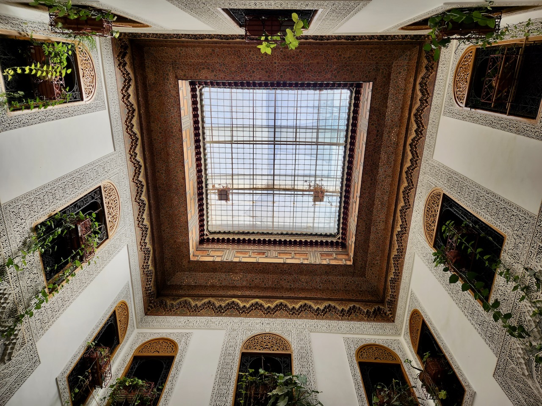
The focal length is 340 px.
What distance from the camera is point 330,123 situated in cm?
452

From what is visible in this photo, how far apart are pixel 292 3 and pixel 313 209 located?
3.20 metres

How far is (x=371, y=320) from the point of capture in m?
4.78

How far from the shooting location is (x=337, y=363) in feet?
13.8

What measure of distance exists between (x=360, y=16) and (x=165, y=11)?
146cm

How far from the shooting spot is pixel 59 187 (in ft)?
9.42

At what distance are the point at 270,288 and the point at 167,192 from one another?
2.02m

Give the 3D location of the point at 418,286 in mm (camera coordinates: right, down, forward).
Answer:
(1719, 979, 4016)

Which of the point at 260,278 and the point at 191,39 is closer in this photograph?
the point at 191,39

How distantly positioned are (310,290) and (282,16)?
3.63 meters

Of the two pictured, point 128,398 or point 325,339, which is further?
point 325,339

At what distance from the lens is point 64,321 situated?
3.08 meters

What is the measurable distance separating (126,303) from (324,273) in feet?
8.83

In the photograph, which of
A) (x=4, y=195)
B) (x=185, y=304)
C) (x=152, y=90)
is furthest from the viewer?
(x=185, y=304)

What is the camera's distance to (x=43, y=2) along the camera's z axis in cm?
218

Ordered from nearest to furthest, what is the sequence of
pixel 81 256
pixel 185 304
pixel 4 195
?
1. pixel 4 195
2. pixel 81 256
3. pixel 185 304

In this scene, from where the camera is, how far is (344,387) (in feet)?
13.0

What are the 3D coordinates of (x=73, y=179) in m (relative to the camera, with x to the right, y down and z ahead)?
(-1.75, -0.21, 3.05)

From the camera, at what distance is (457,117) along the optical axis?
124 inches

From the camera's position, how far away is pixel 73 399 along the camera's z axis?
326 centimetres

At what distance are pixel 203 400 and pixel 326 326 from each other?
1801 millimetres

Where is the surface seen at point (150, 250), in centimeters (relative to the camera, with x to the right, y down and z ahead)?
(-165, 65, 469)

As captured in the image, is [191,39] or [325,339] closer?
[191,39]
